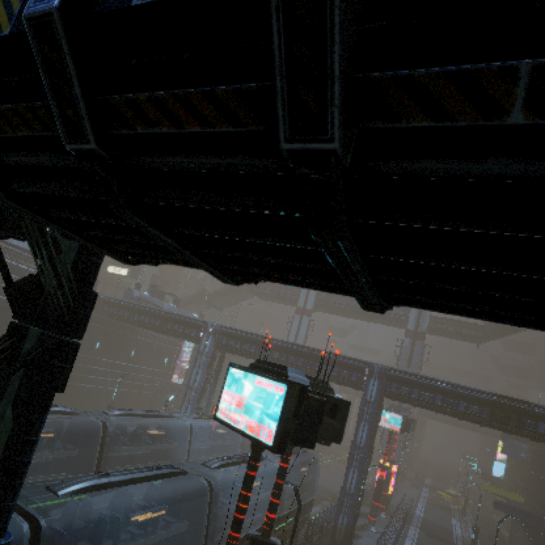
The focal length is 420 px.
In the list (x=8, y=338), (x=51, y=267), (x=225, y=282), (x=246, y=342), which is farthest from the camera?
(x=246, y=342)

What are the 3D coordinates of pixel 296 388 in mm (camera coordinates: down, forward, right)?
(2435, 8783, 462)

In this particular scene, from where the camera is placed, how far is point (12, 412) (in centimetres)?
465

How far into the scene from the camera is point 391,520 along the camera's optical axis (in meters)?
34.1

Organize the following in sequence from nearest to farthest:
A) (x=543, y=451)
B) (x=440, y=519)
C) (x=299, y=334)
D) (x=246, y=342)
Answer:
1. (x=246, y=342)
2. (x=543, y=451)
3. (x=440, y=519)
4. (x=299, y=334)

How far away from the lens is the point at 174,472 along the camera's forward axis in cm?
1468

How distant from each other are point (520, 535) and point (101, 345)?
153ft

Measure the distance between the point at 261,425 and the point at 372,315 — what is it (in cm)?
4874

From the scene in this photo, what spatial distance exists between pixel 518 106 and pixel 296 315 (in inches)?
2240

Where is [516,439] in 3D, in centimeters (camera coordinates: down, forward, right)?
(1760, 4685, 2513)

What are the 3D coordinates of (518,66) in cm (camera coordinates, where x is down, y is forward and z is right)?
(-62, 139, 73)

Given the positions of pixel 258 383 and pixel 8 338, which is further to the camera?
pixel 258 383

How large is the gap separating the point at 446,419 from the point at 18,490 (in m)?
77.6

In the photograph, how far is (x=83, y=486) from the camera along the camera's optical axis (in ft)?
34.9

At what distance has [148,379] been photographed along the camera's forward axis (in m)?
48.7

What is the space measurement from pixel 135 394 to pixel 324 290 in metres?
48.4

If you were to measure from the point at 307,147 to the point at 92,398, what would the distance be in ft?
150

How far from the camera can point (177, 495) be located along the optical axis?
52.4 feet

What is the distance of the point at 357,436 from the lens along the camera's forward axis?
2883 cm

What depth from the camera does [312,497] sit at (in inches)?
1160

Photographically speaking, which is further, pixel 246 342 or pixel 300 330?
pixel 300 330

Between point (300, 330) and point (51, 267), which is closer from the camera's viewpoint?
point (51, 267)

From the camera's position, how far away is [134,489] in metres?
21.6
